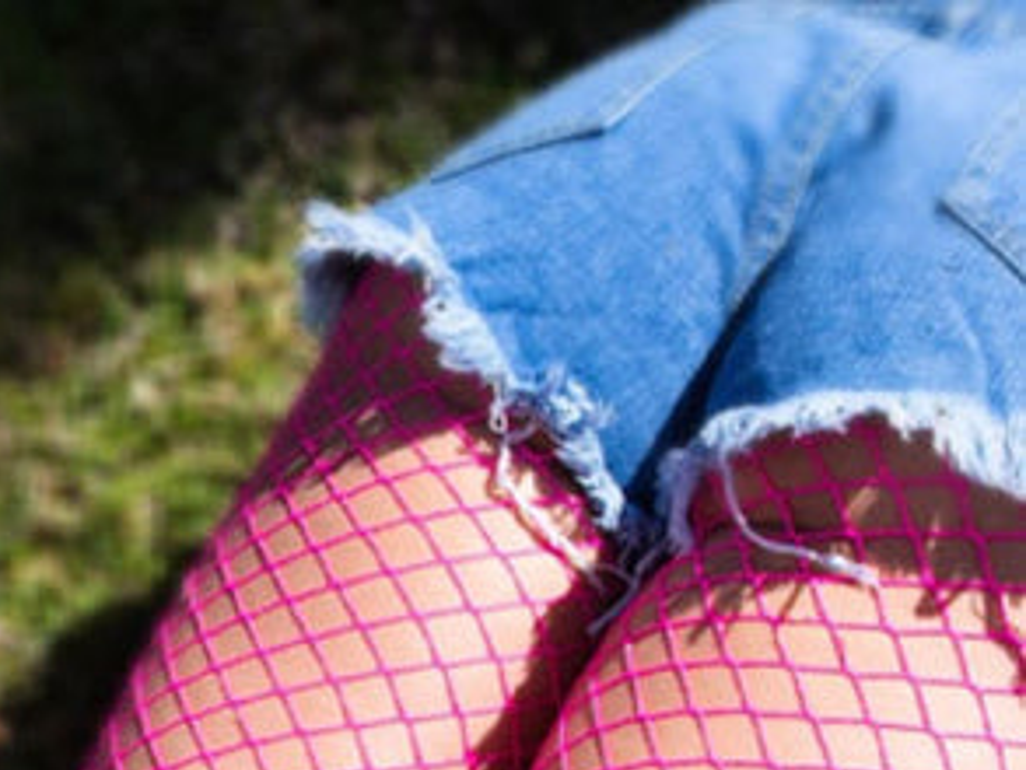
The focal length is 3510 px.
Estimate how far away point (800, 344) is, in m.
1.18
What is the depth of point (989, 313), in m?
1.15
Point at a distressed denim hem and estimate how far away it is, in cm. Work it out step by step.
Pixel: (463, 344)
Endpoints: (309, 208), (642, 533)
Size in pixels = sqrt((642 - 309)**2 + (533 - 208)**2) = 465 px
True size ~ 16.4 cm
Depth = focal length * true size / size in pixels = 3510 * 16.4 / 465 = 123.8 cm
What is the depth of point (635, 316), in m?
1.23
